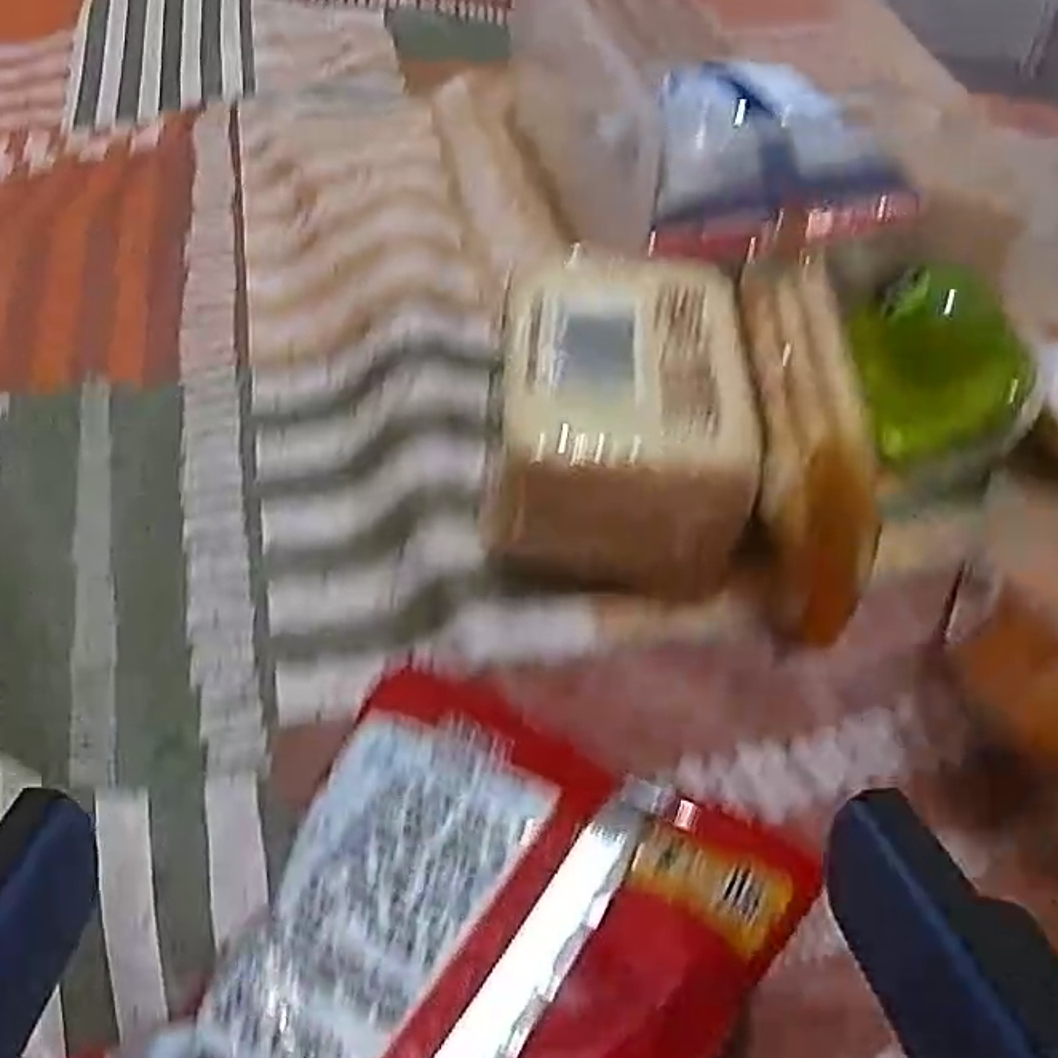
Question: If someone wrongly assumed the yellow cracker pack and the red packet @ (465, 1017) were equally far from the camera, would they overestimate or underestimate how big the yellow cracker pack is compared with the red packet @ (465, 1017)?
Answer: underestimate

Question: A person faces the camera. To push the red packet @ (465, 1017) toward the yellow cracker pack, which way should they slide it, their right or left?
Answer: left

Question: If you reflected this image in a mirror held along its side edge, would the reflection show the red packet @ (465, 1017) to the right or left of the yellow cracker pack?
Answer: right

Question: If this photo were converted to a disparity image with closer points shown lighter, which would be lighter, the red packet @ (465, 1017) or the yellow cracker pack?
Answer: the red packet

